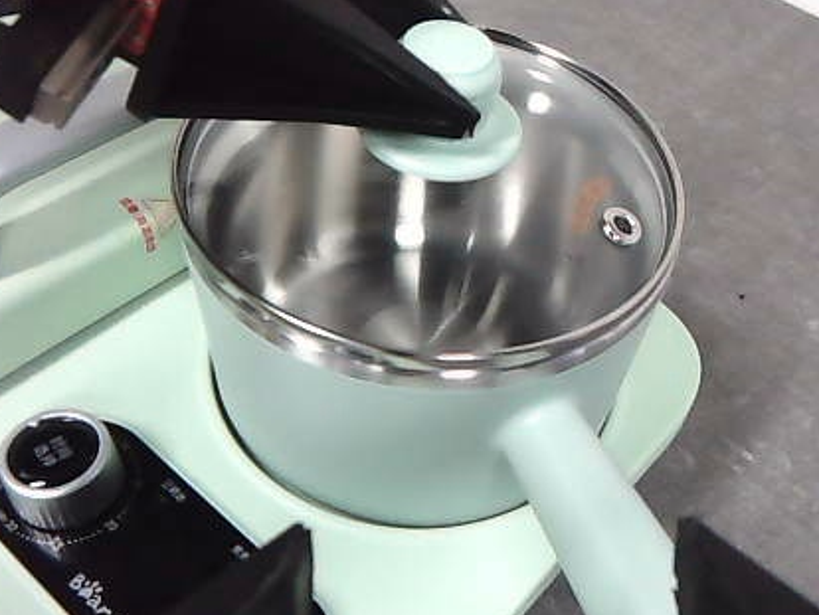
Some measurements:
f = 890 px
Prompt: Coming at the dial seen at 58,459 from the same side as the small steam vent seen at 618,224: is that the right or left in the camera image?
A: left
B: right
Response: B: right

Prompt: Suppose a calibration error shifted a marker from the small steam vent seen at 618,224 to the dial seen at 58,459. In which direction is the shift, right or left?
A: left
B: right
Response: A: left

